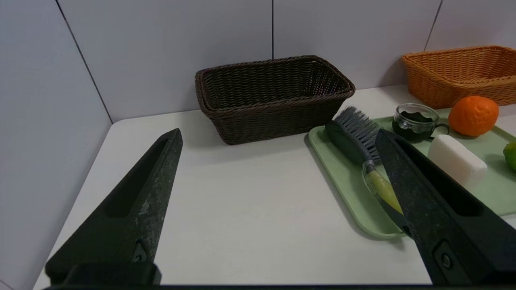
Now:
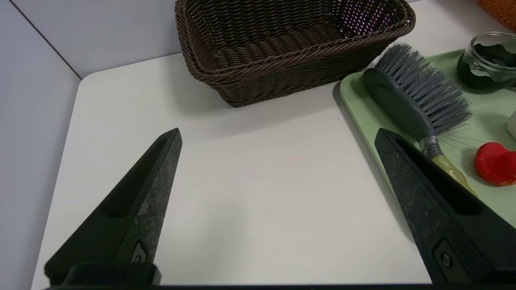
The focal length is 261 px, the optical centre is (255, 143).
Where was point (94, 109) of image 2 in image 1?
[120, 142]
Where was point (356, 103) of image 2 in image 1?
[321, 146]
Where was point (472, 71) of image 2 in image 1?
[400, 126]
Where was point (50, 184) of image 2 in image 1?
[76, 189]
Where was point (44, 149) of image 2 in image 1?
[79, 163]
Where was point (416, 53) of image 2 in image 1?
[359, 112]
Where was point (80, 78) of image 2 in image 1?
[112, 122]
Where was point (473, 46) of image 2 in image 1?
[399, 111]
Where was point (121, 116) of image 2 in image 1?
[141, 147]
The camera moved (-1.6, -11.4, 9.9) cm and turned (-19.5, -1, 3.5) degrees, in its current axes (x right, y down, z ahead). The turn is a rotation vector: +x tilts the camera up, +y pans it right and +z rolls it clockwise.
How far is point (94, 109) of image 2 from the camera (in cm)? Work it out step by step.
Match in image 1: (120, 142)
Lens distortion: small
With the camera's turn undone = (120, 142) rotated by (19.5, 1, -3.5) degrees = (116, 59)
Disparity in y = 59 - 109 = -50 px
Pixels from centre = 59 - 143 = -84 px
Depth = (focal length * move down - pixels from centre * move ahead) / disparity = (261 * (-11.4) - (-84) * 9.9) / (-50) = (-2975.4 - (-831.6)) / (-50) = -2143.8 / (-50) = 42.9 cm
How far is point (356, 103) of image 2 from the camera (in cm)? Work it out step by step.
Match in image 1: (321, 146)
Lens distortion: small
With the camera's turn undone = (321, 146) rotated by (19.5, 1, -3.5) degrees = (327, 49)
Disparity in y = 49 - 103 = -54 px
Pixels from centre = 49 - 143 = -94 px
Depth = (focal length * move down - pixels from centre * move ahead) / disparity = (261 * (-11.4) - (-94) * 9.9) / (-54) = (-2975.4 - (-930.6)) / (-54) = -2044.8 / (-54) = 37.9 cm
